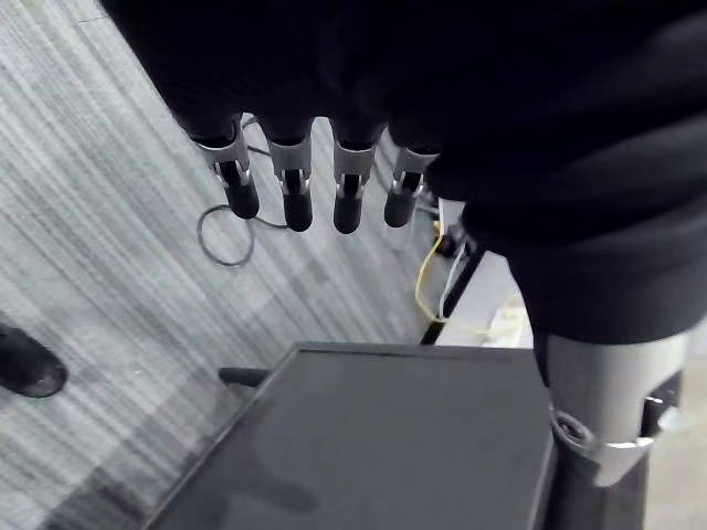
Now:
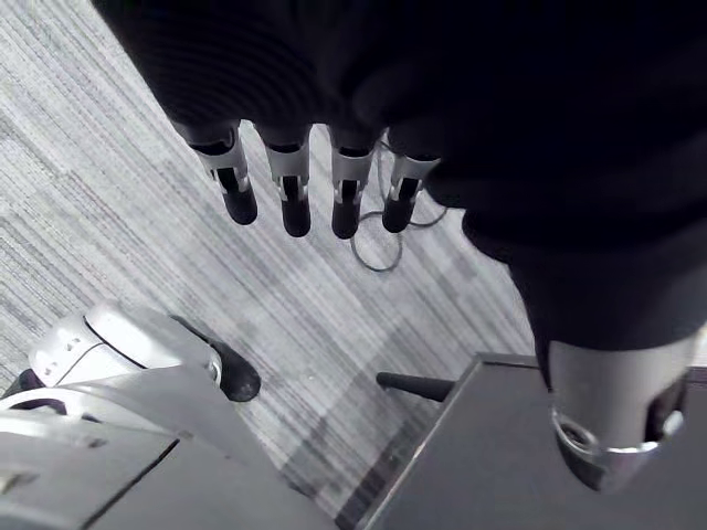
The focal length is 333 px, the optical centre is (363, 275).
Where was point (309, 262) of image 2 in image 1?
[145, 246]
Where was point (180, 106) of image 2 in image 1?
on the gripper
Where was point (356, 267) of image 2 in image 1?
[202, 259]
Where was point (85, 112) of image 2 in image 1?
out of view
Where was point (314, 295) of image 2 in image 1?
[148, 282]
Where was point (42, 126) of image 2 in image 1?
out of view
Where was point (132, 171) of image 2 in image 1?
out of view
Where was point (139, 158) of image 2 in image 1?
out of view
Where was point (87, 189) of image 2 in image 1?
out of view
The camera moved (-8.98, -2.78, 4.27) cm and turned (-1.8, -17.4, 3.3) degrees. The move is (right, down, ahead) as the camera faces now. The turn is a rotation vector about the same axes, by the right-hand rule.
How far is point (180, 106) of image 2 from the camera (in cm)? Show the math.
In image 1: it moves with the camera, so can't triangulate
Depth ≈ 7.4 cm
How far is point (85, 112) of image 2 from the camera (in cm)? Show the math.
In image 1: out of view, so can't triangulate
Depth ≈ 50.1 cm
